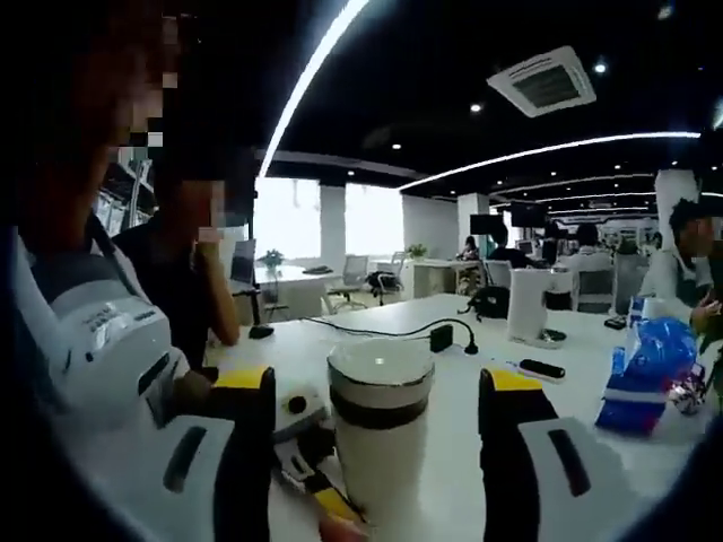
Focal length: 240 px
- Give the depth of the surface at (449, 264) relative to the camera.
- I'd say 3.84 meters.
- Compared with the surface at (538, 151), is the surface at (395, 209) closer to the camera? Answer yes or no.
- No
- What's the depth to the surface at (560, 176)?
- I'd estimate 4.05 meters.
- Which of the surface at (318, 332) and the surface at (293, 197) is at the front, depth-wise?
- The closer one is the surface at (318, 332).
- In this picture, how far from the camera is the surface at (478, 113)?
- Its depth is about 2.71 meters.
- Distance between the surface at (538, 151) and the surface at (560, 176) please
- About 1.84 meters apart.
